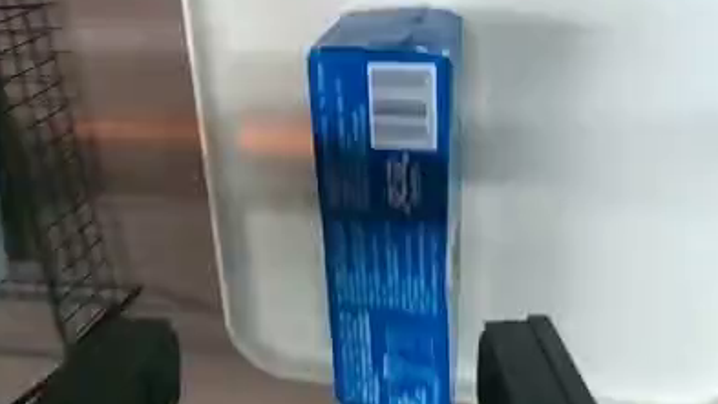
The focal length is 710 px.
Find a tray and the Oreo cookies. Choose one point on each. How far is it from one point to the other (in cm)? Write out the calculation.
Tray: at (645, 30), depth: about 29.4 cm
Oreo cookies: at (388, 211), depth: about 27.9 cm
Difference across the image: about 13.0 cm
Depth difference = 29.4 - 27.9 = 1.5 cm
Total distance = sqrt(difference across the image^2 + depth difference^2) = sqrt(13.0^2 + 1.5^2) = 13.1 cm
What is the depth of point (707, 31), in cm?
28.9
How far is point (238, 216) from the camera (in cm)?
37.7
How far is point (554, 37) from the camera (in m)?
0.30
